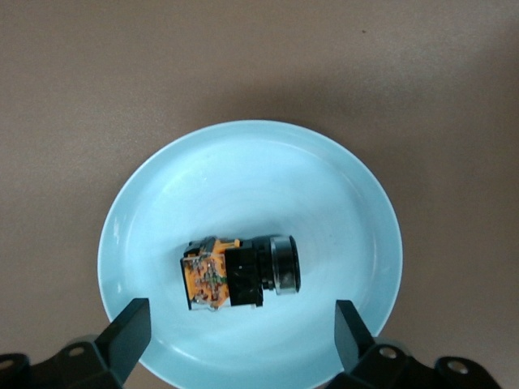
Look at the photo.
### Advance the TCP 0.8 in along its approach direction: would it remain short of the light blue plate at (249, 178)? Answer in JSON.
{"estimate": true}

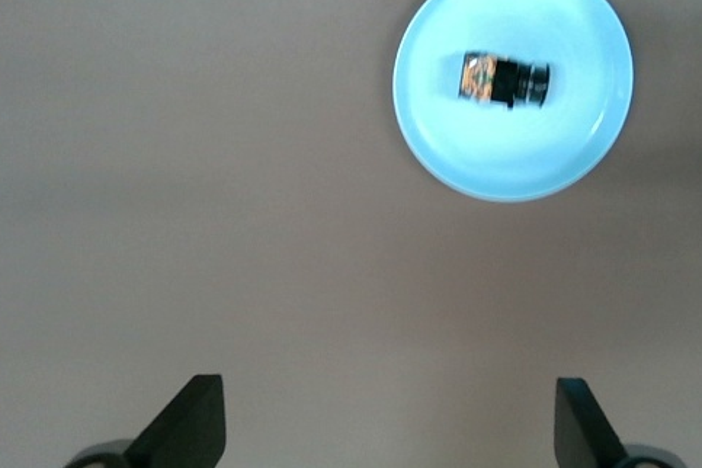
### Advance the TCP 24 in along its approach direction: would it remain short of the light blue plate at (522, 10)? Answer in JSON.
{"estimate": false}

